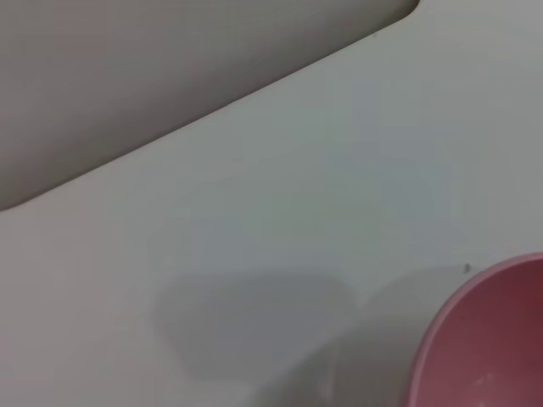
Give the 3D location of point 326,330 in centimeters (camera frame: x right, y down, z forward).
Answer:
(3.2, 6.5, 27.1)

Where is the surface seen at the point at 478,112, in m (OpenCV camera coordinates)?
(0.141, -0.062, 0.347)

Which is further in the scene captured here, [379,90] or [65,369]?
[379,90]

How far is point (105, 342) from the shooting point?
0.272 meters

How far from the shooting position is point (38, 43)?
0.854 ft

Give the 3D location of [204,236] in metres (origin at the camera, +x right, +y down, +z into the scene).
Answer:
(-0.036, 0.018, 0.303)

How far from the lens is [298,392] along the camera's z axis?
25.5 centimetres

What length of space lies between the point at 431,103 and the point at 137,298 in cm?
22.9

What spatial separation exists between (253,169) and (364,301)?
109 mm

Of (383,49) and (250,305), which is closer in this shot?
(250,305)

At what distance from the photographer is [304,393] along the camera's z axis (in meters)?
0.254

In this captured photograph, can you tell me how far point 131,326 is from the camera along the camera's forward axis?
27.6cm

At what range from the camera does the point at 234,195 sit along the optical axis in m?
0.318

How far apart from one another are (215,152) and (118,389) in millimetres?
154

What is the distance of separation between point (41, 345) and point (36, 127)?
0.121 meters

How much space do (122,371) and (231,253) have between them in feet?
0.275

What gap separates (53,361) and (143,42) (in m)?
0.179

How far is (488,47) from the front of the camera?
14.98 inches

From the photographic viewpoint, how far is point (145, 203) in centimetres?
31.7

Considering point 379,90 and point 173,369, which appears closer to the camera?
point 173,369

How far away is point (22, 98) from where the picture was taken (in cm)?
27.9
